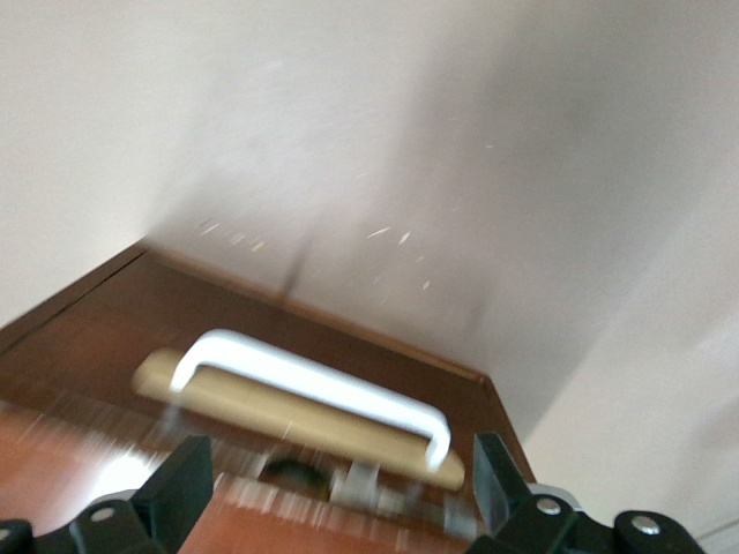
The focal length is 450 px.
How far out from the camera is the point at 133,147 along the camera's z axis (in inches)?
13.94

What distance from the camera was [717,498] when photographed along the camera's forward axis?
511mm

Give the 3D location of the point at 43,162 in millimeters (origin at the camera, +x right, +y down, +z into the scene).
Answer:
(-266, -97, 357)

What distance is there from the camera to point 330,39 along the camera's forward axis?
0.328m

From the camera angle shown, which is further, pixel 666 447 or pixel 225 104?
pixel 666 447

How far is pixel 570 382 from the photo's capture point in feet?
1.467

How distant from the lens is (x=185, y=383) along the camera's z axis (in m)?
0.241

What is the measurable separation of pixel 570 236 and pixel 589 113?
0.100m

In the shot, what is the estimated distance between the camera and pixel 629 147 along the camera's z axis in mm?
361

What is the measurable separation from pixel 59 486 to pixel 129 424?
45 mm

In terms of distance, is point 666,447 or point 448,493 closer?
point 448,493

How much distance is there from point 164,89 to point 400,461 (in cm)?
31.6

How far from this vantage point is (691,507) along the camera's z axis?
1.691 feet

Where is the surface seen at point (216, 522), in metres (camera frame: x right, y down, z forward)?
(-0.079, 0.121, 0.223)

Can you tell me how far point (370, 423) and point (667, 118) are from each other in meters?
0.331

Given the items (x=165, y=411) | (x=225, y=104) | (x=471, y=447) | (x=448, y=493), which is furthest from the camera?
(x=225, y=104)

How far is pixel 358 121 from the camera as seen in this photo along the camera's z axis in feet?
1.151

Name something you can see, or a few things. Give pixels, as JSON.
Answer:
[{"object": "handle", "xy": [312, 387]}]
